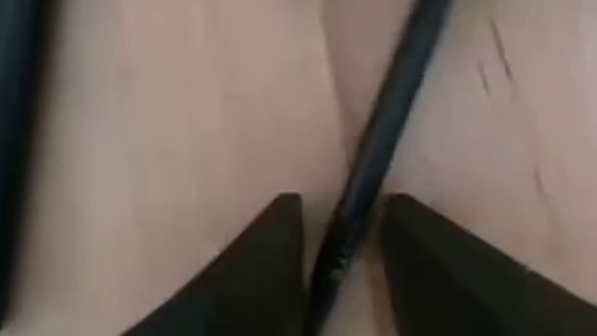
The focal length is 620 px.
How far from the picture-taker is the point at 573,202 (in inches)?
4.10

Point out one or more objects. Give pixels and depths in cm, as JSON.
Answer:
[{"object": "thin dark-handled makeup brush", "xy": [411, 56], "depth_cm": 9.8}, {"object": "thicker brush", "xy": [10, 96], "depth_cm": 9.2}]

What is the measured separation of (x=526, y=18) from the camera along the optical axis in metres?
0.10

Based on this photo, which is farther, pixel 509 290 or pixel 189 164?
pixel 189 164

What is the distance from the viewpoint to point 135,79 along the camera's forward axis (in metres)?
0.10

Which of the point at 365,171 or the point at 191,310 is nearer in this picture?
the point at 191,310

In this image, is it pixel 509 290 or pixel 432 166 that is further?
pixel 432 166

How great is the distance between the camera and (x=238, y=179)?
102mm

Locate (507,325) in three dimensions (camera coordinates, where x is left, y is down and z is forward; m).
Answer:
(-0.021, 0.016, 0.064)

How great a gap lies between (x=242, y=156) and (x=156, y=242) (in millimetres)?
20

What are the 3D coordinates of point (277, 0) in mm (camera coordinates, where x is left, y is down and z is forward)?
(4, -28, 102)

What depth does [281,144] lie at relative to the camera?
0.336 feet

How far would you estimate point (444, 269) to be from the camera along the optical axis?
7.7 cm

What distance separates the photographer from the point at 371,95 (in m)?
0.10

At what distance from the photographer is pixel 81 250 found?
0.333ft

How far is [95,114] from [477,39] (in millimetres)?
65

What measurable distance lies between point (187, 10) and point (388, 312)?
0.06m
